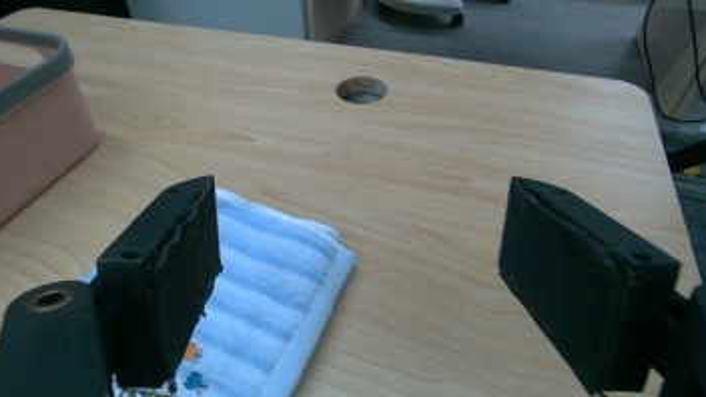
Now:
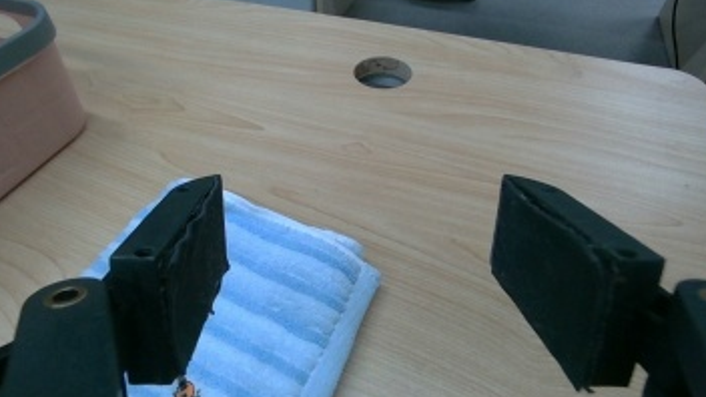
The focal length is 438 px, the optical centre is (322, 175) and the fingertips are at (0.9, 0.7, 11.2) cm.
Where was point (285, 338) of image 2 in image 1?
[273, 307]
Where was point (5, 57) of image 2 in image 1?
[30, 83]
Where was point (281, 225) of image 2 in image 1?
[270, 216]
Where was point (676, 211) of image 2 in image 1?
[614, 198]
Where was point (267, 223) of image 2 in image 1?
[258, 215]
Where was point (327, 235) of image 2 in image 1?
[310, 224]
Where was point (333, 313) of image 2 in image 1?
[314, 285]
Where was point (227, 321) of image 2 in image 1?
[224, 295]
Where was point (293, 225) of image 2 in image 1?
[280, 216]
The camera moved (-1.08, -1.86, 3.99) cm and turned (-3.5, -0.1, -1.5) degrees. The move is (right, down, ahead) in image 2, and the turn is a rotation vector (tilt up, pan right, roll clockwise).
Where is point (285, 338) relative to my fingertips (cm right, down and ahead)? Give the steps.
Match in image 1: (273, 307)
Lens distortion: small
Corrected for the turn = (273, 307) rotated by (3.5, 0.1, 1.5) degrees = (272, 277)
Shift in y = 277 - 338 = -61 px
Pixels from centre = 277 - 175 = 102 px
Depth = (focal length · move down - pixels from centre · move ahead) / shift = (438 · (-1.86) - 102 · 3.99) / (-61) = (-814.68 - 406.98) / (-61) = -1221.66 / (-61) = 20.0 cm
Right of the camera = (x - centre x) · depth / focal length = (285 - 322) · 20.0 / 438 = -1.7 cm
Down from the camera = (y - centre y) · depth / focal length = (338 - 175) · 20.0 / 438 = 7.4 cm
From the fingertips = (right, down, depth) - fingertips = (-1.7, 7.4, 20.0) - (0.9, 0.7, 11.2) = (-2.6, 6.7, 8.8) cm
Between the fingers? no
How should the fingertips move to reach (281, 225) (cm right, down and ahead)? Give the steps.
Match in image 1: (270, 216)
Lens distortion: small
Corrected for the turn = (270, 216) rotated by (3.5, 0.1, 1.5) degrees = (270, 188)
Shift in y = 188 - 225 = -37 px
Pixels from centre = 188 - 175 = 13 px
Depth = (focal length · move down - pixels from centre · move ahead) / shift = (438 · (-1.86) - 13 · 3.99) / (-37) = (-814.68 - 51.87) / (-37) = -866.55 / (-37) = 23.4 cm
Right of the camera = (x - centre x) · depth / focal length = (281 - 322) · 23.4 / 438 = -2.2 cm
Down from the camera = (y - centre y) · depth / focal length = (225 - 175) · 23.4 / 438 = 2.7 cm
From the fingertips = (right, down, depth) - fingertips = (-2.2, 2.7, 23.4) - (0.9, 0.7, 11.2) = (-3.1, 2.0, 12.2) cm
Between the fingers? no
